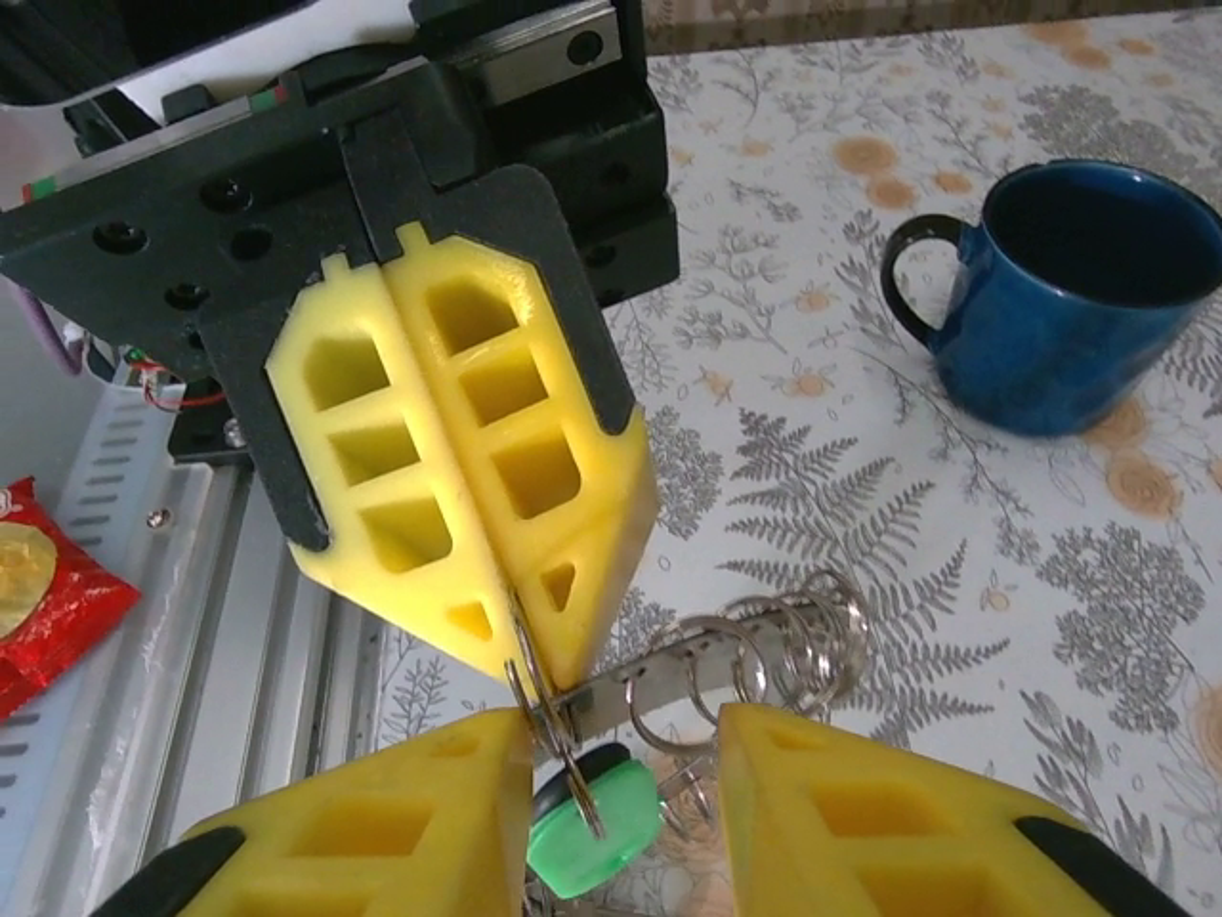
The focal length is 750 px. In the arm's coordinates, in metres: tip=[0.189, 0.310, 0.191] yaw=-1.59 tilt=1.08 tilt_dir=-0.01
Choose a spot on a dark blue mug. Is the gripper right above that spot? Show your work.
Dark blue mug: pixel (1093, 258)
Spot straight below the gripper: (636, 901)
Error right in the picture ≈ 0.209 m
Error up in the picture ≈ 0.235 m
Picture right, in the arm's axes = (cos(yaw), sin(yaw)) = (cos(-1.59), sin(-1.59)) = (-0.019, -1.000)
Picture up, in the arm's axes = (-sin(yaw), cos(yaw)) = (1.000, -0.019)
Move = error right × picture right + error up × picture up = 0.209 × (-0.019, -1.000) + 0.235 × (1.000, -0.019) = (0.231, -0.213) m
Goal = tip + move = (0.189, 0.310) + (0.231, -0.213) = (0.420, 0.097) m
Length of the move = √(0.231² + (-0.213)²) = 0.314 m
Lined up (within 0.02 m)? 0.314 ≥ 0.02, so no
